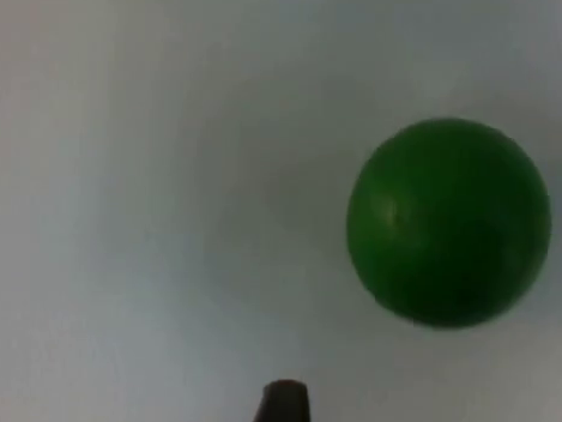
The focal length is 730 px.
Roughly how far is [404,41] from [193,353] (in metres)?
0.09

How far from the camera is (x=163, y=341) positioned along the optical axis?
18.2cm

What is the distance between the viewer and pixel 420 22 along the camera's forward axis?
183 millimetres

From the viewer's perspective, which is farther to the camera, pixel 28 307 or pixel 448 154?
pixel 28 307

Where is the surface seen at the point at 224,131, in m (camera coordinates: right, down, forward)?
(-0.014, -0.020, 0.181)

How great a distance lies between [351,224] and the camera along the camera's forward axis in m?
0.16

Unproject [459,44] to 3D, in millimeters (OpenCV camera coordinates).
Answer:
(44, -41, 183)

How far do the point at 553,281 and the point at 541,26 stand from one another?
2.51 inches

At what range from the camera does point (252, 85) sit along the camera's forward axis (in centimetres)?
18.1

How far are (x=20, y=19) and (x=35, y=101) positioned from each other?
2.0cm

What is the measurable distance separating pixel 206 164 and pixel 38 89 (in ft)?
0.14

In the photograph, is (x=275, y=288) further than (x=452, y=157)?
Yes

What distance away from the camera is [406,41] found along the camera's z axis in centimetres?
18.3

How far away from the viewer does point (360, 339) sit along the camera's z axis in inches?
7.28

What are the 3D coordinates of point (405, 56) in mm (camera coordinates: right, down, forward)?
(31, -38, 183)

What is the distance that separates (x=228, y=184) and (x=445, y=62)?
2.43 inches

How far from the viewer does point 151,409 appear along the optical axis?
0.18 metres

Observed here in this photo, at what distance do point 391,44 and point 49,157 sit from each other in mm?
88

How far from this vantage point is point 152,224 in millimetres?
181

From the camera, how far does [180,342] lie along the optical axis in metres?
0.18

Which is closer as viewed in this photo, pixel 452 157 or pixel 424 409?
pixel 452 157
